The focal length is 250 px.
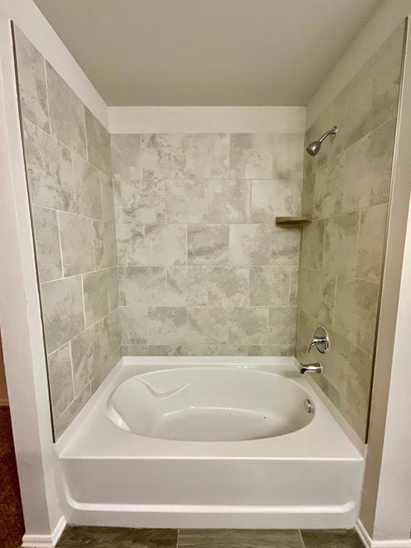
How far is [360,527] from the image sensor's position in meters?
1.06

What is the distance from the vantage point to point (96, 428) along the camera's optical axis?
123cm

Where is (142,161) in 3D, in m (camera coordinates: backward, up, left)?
(-1.70, 0.75, 0.42)

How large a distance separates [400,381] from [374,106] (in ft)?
3.45

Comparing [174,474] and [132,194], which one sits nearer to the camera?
[174,474]

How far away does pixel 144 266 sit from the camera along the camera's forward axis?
1.78 metres

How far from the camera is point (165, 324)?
1839mm

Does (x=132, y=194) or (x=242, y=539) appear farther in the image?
(x=132, y=194)

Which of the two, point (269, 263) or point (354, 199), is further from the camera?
point (269, 263)

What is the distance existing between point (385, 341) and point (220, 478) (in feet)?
2.87

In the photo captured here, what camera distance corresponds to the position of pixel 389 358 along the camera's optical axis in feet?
2.99

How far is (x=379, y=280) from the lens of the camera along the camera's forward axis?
95 cm

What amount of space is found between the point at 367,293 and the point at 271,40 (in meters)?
1.14

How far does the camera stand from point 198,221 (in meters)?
1.74

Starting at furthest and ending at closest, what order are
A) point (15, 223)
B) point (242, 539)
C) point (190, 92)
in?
point (190, 92), point (242, 539), point (15, 223)

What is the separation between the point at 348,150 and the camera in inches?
46.1

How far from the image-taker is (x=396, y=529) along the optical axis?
1007 millimetres

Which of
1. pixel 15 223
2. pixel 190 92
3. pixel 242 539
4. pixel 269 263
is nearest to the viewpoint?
pixel 15 223

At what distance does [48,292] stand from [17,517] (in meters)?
1.08

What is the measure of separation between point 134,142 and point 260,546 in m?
2.21

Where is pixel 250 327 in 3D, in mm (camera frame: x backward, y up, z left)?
(-1838, -394, -328)

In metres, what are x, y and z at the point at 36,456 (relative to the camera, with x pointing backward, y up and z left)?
(-0.98, -0.71, 0.66)

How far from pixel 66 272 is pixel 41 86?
2.40ft
